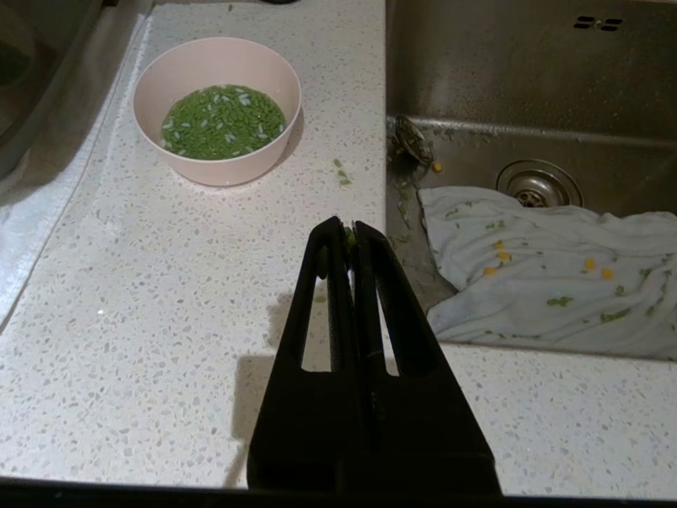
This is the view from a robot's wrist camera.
distance from camera to point (671, 282): 582 mm
the white cloth located at (570, 281) distance from point (586, 450): 296 mm
depth order the bowl located at (217, 109) vs the white cloth located at (570, 281) - farther: the white cloth
the speckled bench located at (169, 297) distance from lens: 312 mm
real distance the bowl located at (217, 109) to the sink located at (556, 91): 445 mm
